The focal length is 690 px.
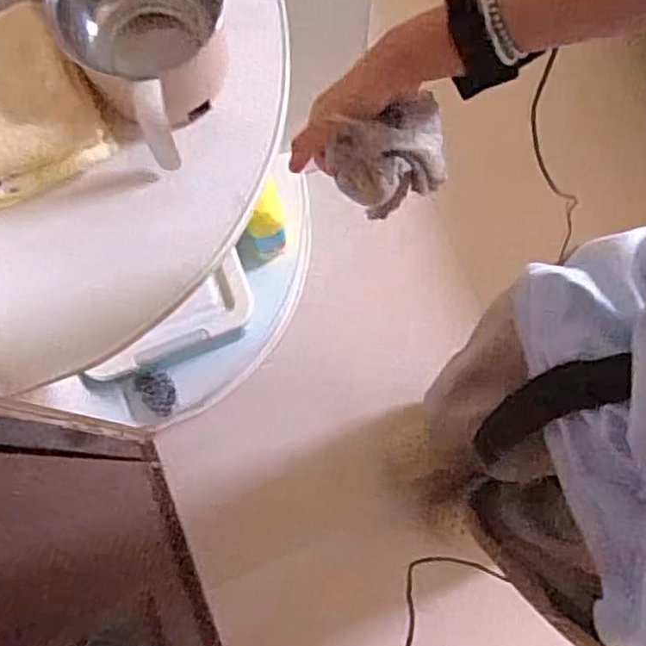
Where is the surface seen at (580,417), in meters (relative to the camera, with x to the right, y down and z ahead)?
(0.158, 0.058, 0.415)

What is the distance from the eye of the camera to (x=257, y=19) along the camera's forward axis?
0.801 m

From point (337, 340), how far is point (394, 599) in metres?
0.500

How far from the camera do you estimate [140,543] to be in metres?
1.200

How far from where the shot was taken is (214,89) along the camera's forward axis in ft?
2.624

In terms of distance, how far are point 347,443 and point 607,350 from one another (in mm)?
991

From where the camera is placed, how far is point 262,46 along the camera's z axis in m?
0.800

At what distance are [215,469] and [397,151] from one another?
3.032 feet

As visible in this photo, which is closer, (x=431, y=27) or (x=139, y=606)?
(x=431, y=27)

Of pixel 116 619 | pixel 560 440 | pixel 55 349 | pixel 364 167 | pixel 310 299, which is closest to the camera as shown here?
pixel 560 440

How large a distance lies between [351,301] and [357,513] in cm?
41.5

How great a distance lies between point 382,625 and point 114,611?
49.3 cm

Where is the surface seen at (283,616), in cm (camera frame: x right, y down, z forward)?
(-6.9, 53.1, 126.7)

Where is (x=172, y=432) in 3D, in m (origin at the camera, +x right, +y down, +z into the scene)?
(-0.272, 0.200, 1.282)

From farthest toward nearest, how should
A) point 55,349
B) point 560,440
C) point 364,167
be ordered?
point 55,349, point 364,167, point 560,440

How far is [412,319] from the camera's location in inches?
52.61

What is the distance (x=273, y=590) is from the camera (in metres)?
1.282

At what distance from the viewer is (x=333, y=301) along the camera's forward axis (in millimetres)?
1304

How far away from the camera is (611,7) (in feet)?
1.316

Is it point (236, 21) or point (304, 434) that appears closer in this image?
point (236, 21)

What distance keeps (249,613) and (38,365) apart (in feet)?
2.339

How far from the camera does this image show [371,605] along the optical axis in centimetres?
130.3

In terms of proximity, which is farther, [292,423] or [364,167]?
[292,423]
